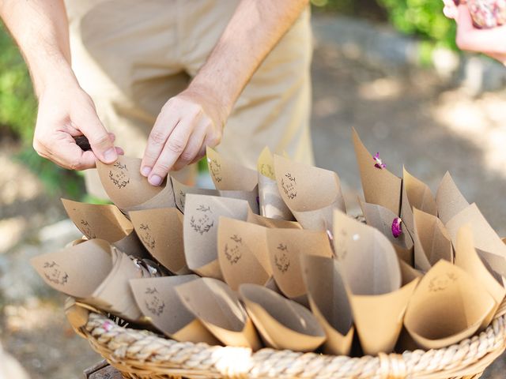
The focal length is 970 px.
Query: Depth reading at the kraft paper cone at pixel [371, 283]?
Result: about 103.9 cm
